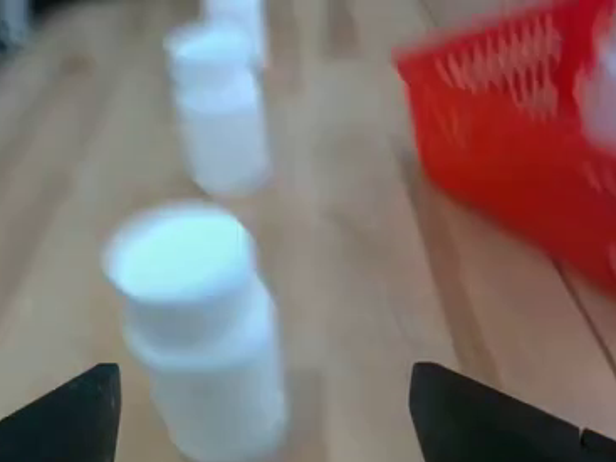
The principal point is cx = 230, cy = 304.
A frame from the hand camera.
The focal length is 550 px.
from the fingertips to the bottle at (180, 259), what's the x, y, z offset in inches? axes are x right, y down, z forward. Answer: -0.9, -1.1, 0.9
